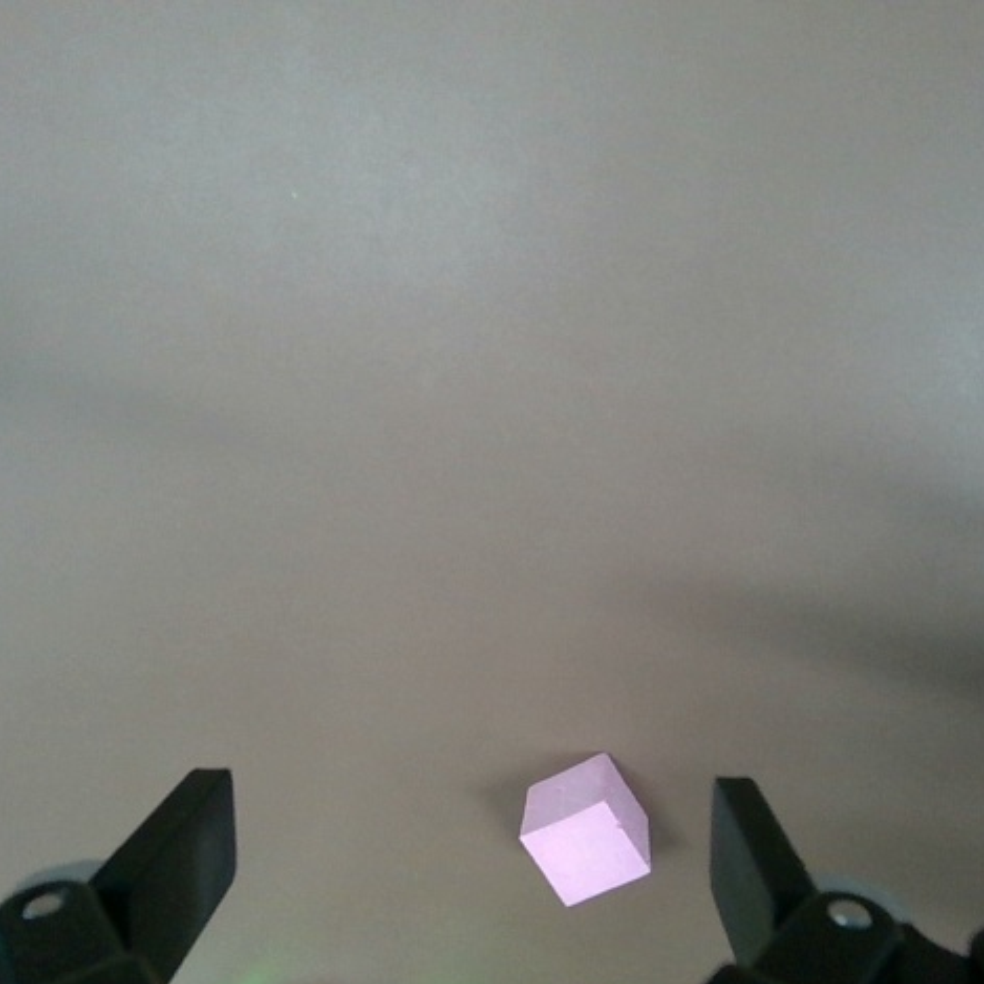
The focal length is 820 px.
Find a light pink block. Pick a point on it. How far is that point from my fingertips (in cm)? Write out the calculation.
Where the fingertips would meet: pixel (473, 819), depth ≈ 16.4 cm
Light pink block: pixel (586, 827), depth ≈ 51.4 cm
Ahead = object depth - fingertip depth = 51.4 - 16.4 = 35.0 cm
Right of the fingertips ≈ 4.9 cm
Down from the fingertips ≈ 13.7 cm
Straight-line distance = √(ahead² + right² + down²) = √(35.0² + 4.9² + 13.7²) = 37.9 cm
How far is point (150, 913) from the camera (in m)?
0.118
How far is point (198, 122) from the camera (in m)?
0.493
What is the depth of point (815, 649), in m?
0.530
